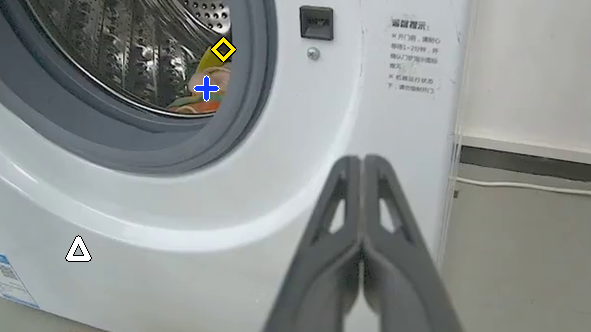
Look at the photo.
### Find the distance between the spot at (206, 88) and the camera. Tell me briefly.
60.9 centimeters from the camera.

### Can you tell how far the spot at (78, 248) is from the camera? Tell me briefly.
56.3 centimeters or so.

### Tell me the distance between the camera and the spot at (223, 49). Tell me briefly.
67.0 centimeters from the camera.

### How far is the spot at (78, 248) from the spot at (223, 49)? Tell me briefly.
Around 31.1 centimeters, point to point.

